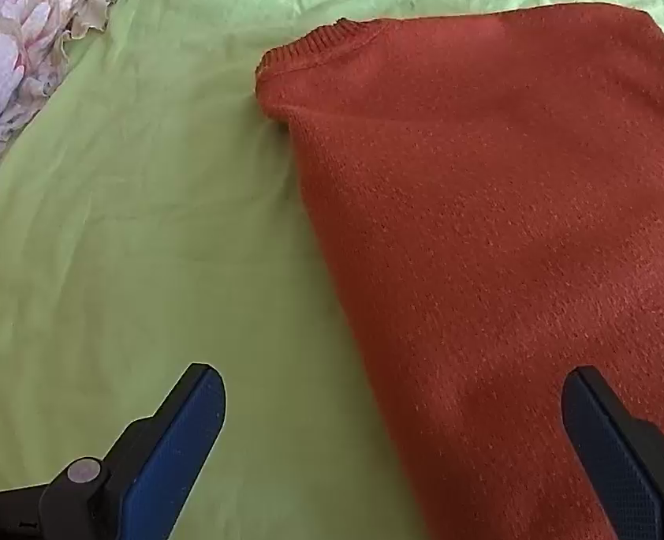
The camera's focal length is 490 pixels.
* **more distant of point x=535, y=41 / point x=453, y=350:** point x=535, y=41
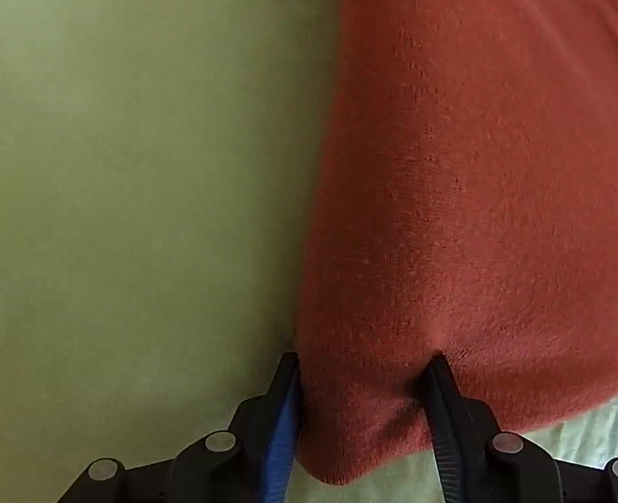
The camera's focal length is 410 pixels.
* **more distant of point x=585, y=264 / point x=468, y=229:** point x=585, y=264
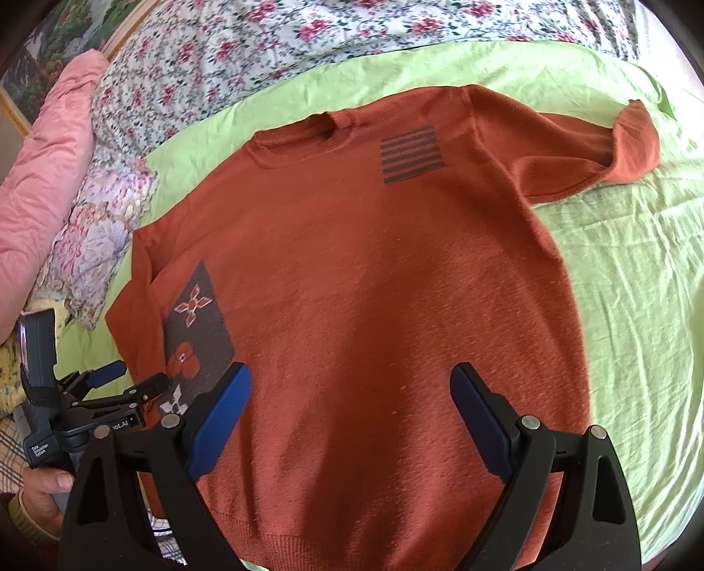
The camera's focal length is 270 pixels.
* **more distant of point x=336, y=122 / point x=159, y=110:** point x=159, y=110
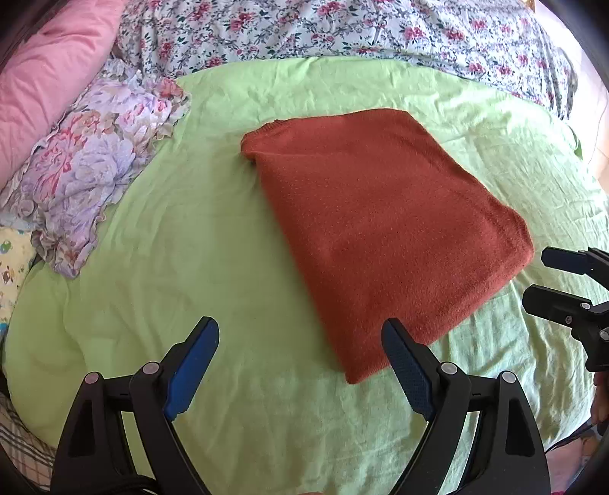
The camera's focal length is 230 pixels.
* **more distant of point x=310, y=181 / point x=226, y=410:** point x=310, y=181
